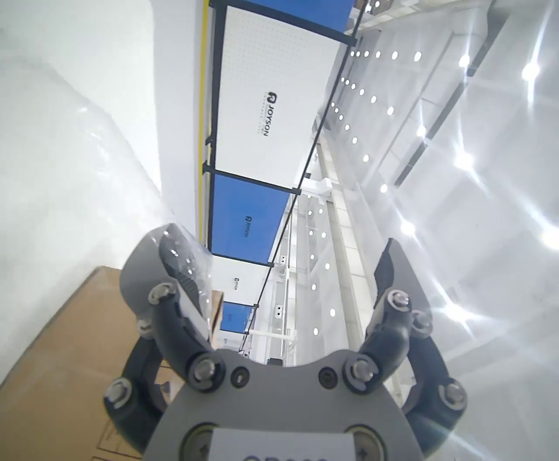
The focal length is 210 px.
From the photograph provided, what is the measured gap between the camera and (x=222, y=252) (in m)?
3.32

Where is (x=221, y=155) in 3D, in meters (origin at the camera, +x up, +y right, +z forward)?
(0.839, -0.696, 2.301)

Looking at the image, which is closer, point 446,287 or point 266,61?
point 266,61

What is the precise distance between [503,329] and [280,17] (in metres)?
5.12

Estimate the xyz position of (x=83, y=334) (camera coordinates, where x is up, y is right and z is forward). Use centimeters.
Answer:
(-10.5, -20.3, 19.7)

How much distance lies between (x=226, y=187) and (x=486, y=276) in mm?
4527

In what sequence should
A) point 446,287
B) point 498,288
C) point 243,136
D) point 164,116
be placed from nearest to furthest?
point 164,116 → point 243,136 → point 498,288 → point 446,287

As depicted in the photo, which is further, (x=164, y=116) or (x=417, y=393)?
(x=164, y=116)

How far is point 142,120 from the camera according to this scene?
0.901 feet

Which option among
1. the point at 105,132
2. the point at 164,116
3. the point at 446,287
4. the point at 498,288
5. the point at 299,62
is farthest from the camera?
the point at 446,287

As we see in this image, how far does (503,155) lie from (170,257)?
5.03 metres

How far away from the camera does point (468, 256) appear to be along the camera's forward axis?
12.310 feet

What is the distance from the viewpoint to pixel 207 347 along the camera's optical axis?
7.0 centimetres

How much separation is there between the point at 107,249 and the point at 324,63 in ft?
7.08

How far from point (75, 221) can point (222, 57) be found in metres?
2.15

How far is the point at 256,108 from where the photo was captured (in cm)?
197.6

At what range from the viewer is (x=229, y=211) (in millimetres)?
2783

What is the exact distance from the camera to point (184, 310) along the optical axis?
2.99 inches

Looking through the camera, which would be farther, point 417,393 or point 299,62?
point 299,62

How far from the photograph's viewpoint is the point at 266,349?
20.187 feet

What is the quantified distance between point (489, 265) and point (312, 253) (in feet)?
15.90

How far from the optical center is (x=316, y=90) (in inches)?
73.61

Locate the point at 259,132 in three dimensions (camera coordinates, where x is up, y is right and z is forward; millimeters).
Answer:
(1011, -253, 2124)
